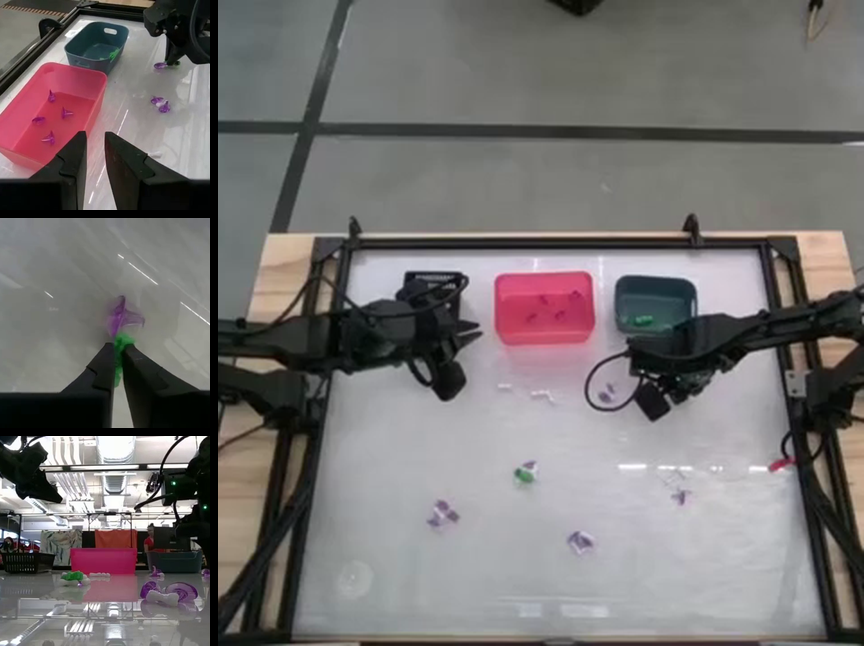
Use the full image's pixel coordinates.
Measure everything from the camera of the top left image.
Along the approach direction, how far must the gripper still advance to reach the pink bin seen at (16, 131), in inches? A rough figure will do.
Around 7 in forward.
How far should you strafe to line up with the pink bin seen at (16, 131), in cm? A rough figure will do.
Probably 11 cm to the left.
